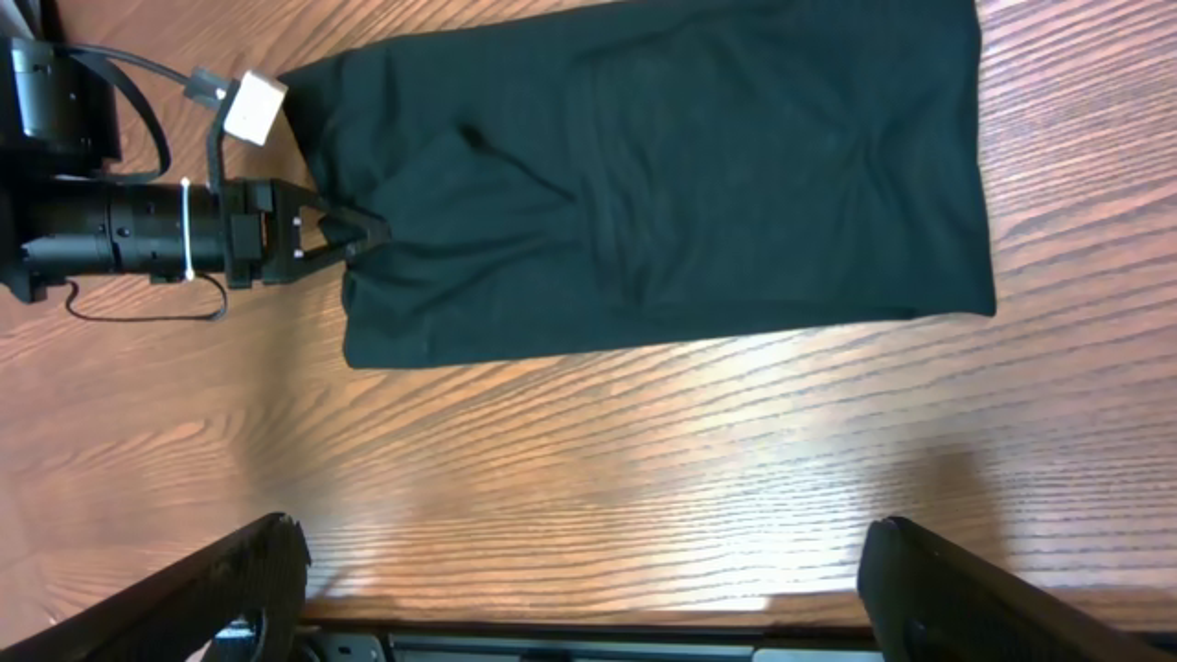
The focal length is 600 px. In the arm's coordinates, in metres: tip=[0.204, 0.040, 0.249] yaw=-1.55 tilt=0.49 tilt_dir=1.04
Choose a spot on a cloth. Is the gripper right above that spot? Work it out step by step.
Cloth: pixel (659, 171)
Where the gripper would land: (781, 316)
Gap right in the picture ≈ -0.073 m
Gap up in the picture ≈ 0.080 m
Picture right, in the arm's axes = (cos(yaw), sin(yaw)) = (cos(-1.55), sin(-1.55)) = (0.021, -1.000)
Picture up, in the arm's axes = (-sin(yaw), cos(yaw)) = (1.000, 0.021)
Move = gap right × picture right + gap up × picture up = -0.073 × (0.021, -1.000) + 0.080 × (1.000, 0.021) = (0.078, 0.075) m
Goal = tip + move = (0.204, 0.040) + (0.078, 0.075) = (0.282, 0.115) m
Distance to move = √(0.078² + 0.075²) = 0.108 m
Lined up (within 0.02 m)? 0.108 ≥ 0.02, so no
